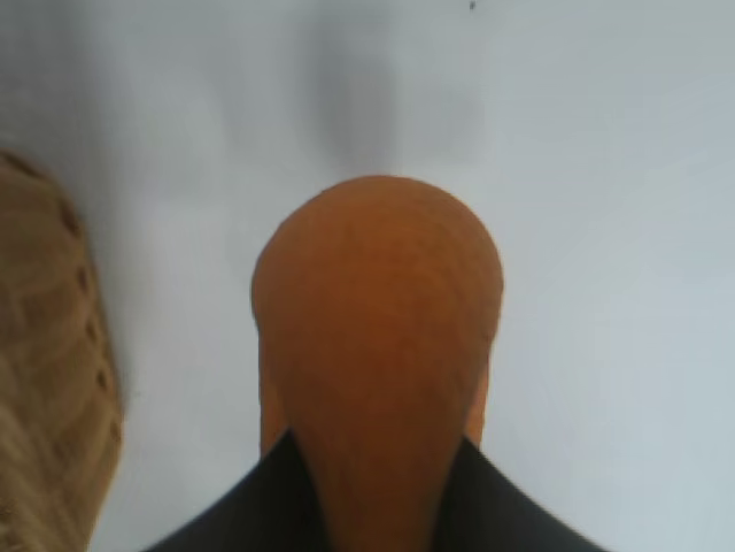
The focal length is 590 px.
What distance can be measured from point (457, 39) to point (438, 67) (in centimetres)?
1.0

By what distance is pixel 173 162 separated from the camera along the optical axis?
214 millimetres

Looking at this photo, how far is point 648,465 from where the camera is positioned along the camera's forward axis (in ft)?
0.76

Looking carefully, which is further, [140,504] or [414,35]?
[140,504]

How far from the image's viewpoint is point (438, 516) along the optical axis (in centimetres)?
7.2

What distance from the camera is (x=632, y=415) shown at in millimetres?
226

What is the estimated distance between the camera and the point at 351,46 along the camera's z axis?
19.5 centimetres

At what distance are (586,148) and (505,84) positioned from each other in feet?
0.11

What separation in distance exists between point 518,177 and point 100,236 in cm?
15.6

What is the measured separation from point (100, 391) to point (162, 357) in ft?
0.09

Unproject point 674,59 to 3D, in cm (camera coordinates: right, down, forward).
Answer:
(9.6, -6.4, 18.8)

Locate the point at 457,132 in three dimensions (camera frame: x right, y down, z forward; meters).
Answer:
(0.029, -0.044, 0.201)

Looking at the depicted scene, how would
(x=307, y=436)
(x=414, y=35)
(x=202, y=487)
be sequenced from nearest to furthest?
(x=307, y=436), (x=414, y=35), (x=202, y=487)

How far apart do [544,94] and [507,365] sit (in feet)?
0.33

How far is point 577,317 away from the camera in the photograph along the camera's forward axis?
217 mm

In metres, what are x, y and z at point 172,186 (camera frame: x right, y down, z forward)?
(-0.073, -0.028, 0.216)

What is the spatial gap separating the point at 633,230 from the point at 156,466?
21.3 centimetres

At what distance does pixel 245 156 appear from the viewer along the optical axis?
21.0cm

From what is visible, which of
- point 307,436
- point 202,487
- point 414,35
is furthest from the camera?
point 202,487

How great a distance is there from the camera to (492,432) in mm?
234

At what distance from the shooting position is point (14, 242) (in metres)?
0.18

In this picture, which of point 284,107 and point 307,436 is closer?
point 307,436

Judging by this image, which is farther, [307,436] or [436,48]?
[436,48]
